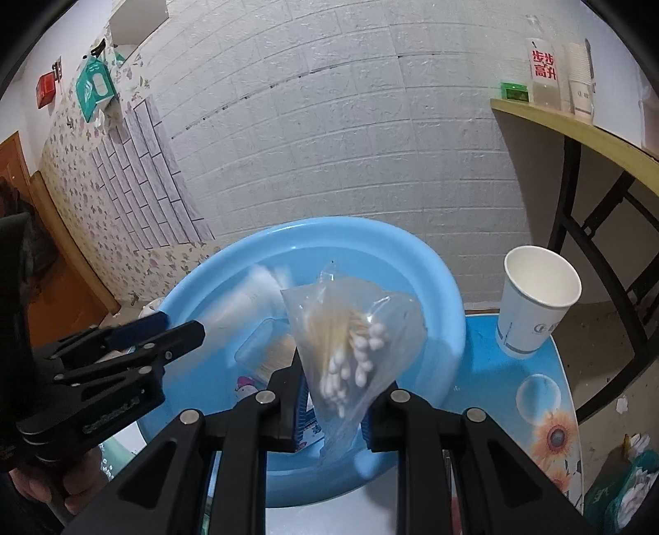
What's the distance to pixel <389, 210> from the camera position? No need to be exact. 25 in.
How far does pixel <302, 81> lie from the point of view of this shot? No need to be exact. 17 in.
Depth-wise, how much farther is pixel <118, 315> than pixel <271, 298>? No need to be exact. 49 in.
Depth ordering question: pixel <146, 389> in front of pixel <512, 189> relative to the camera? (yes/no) Yes.
